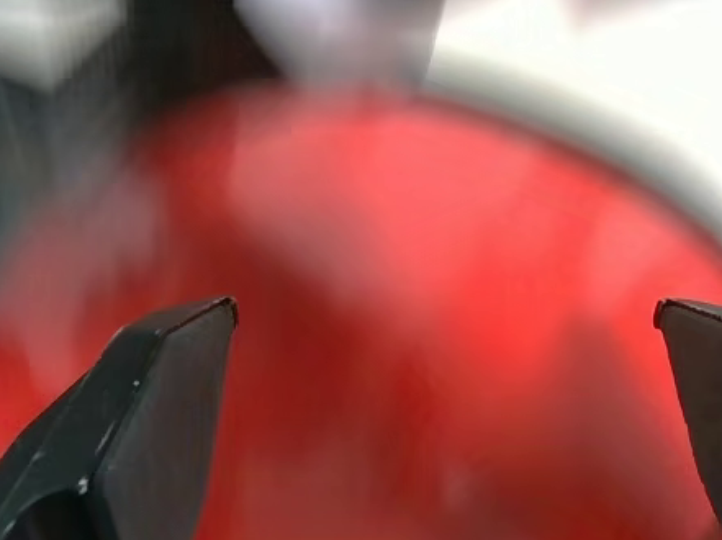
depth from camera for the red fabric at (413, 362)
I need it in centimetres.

13.9 centimetres.

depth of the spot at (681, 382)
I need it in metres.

0.095 metres.

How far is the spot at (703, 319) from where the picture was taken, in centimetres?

9.0 centimetres.

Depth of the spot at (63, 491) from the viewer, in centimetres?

5.9 centimetres.

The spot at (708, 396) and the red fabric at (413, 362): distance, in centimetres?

6.4 centimetres.

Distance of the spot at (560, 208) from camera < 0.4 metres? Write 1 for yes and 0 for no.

1

